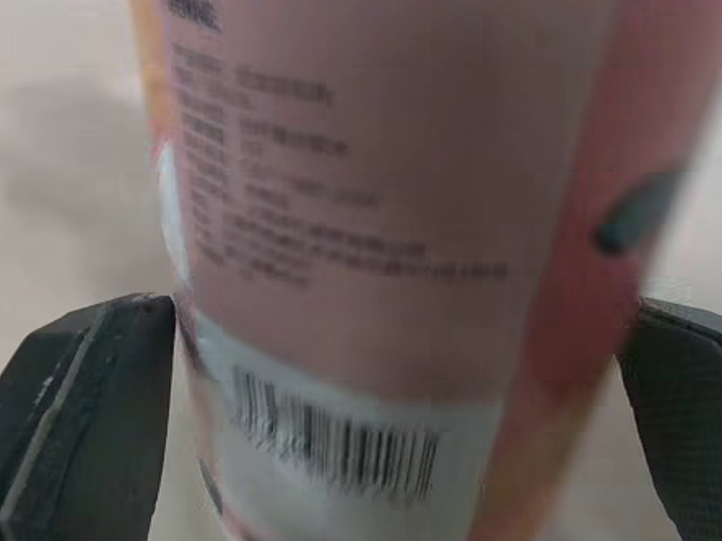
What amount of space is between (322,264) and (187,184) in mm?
18

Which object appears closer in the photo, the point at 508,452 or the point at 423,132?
the point at 423,132

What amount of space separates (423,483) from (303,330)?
0.025 metres

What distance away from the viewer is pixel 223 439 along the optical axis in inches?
3.33

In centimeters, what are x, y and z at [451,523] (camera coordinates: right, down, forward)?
(1.1, 3.1, 8.0)

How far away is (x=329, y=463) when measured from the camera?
7.4 cm

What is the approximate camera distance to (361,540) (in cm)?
8.2

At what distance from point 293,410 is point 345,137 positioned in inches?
1.25

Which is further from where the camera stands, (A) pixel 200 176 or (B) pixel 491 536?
(B) pixel 491 536

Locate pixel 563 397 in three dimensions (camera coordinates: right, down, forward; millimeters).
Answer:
(23, 14, 74)

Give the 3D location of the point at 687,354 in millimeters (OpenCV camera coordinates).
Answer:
(39, 10, 79)

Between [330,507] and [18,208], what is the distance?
0.161 metres

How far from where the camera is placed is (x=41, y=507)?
2.13 inches

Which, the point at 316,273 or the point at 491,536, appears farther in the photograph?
the point at 491,536

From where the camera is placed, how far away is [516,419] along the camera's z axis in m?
0.071

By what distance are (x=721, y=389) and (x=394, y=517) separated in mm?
40

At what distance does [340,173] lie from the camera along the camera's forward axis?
2.17 inches

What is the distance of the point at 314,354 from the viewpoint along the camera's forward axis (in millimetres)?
64

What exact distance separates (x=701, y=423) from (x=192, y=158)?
0.212 feet

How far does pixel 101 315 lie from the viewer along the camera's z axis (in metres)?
0.075

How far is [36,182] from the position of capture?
0.207 metres
